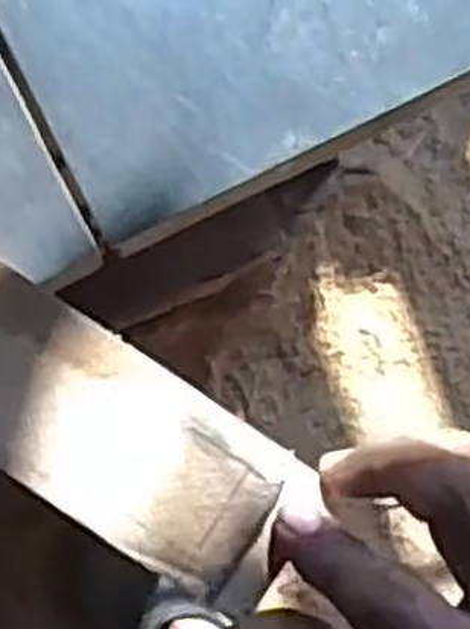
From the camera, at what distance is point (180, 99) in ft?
1.245

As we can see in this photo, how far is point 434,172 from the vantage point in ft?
4.227

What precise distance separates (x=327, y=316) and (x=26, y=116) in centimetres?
90.2

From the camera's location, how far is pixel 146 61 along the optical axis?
0.381 m

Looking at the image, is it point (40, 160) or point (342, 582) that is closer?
point (342, 582)

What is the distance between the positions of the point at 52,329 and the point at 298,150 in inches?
4.21

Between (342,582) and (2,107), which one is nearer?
(342,582)

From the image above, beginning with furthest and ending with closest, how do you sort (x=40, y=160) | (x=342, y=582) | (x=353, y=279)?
(x=353, y=279), (x=40, y=160), (x=342, y=582)

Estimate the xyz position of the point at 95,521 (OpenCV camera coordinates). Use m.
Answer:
(-0.042, 0.061, 0.331)

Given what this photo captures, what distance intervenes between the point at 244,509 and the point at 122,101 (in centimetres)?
14.4

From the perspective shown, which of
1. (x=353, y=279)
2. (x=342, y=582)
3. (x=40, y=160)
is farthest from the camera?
(x=353, y=279)

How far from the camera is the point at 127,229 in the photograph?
1.223 ft

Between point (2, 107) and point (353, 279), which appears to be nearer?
point (2, 107)

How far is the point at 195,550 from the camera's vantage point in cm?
33.2

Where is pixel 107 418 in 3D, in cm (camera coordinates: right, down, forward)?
(-3.9, 3.1, 33.5)

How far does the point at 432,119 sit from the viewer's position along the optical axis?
1.302m

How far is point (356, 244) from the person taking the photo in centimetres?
126.4

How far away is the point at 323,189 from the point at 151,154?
0.882 metres

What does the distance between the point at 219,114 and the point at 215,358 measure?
0.858m

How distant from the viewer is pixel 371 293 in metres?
1.264

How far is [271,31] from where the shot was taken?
15.09 inches

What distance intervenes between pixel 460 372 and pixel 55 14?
0.948m

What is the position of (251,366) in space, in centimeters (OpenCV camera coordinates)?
(1.8, 5.7, 124.2)
